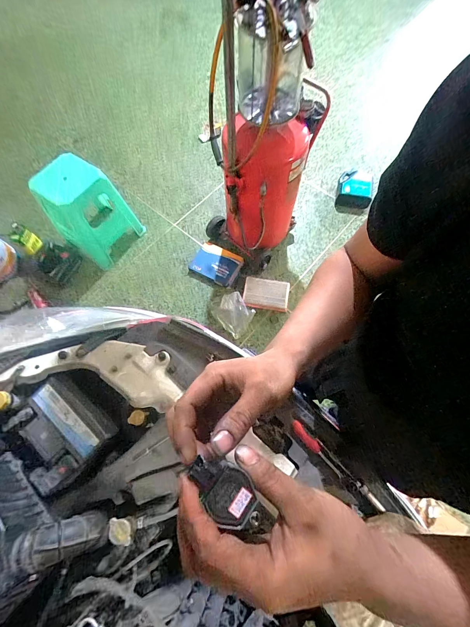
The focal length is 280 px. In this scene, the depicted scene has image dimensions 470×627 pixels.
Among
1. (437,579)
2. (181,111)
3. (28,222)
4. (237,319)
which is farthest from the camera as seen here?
(181,111)

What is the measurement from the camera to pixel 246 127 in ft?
3.545

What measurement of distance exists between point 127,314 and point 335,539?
2.726 feet

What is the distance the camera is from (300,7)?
2.701 feet

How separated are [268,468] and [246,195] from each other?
3.997 feet

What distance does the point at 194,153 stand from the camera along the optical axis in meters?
2.029

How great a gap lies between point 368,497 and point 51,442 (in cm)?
77.0

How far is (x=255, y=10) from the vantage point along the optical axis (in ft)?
2.869

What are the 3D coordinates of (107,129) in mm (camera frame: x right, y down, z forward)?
(-814, -1173, 1771)

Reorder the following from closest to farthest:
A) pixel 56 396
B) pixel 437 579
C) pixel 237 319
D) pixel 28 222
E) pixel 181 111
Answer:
pixel 437 579, pixel 56 396, pixel 237 319, pixel 28 222, pixel 181 111

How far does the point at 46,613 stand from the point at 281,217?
159.0 cm

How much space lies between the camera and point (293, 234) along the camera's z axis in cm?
172.1

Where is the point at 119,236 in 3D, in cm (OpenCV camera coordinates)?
(-69.1, -46.3, 166.5)

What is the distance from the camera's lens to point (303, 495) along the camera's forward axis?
198 millimetres

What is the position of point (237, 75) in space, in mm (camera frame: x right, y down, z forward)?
(10, -836, 975)

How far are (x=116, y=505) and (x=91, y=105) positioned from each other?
6.671 feet

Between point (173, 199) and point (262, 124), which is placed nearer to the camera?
point (262, 124)

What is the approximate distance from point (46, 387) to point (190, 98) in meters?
2.407

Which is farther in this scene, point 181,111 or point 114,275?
point 181,111

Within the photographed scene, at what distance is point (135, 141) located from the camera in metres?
1.807

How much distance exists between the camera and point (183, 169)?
197.5 centimetres

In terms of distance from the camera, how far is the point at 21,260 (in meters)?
1.561

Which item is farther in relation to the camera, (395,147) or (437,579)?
(395,147)
